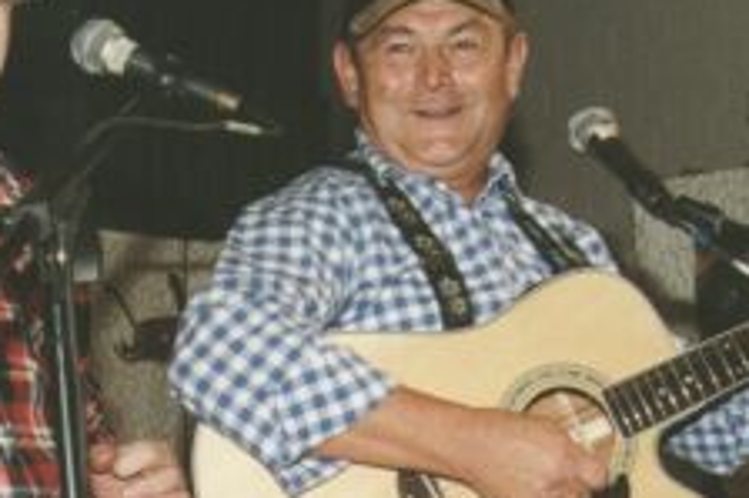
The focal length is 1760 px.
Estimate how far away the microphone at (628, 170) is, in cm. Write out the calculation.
Edge pixels: (571, 114), (677, 205)
Physical size across the line of sight ≈ 18.1 cm
Size in pixels = √((677 - 571)² + (205 - 114)²) = 140 px
Depth = focal length × physical size / size in pixels = 1760 × 18.1 / 140 = 227.5 cm
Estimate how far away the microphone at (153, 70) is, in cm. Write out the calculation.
Edge pixels: (69, 57), (273, 128)
Physical size across the line of sight ≈ 22.6 cm
Size in pixels = √((273 - 69)² + (128 - 57)²) = 216 px
Depth = focal length × physical size / size in pixels = 1760 × 22.6 / 216 = 184.1 cm
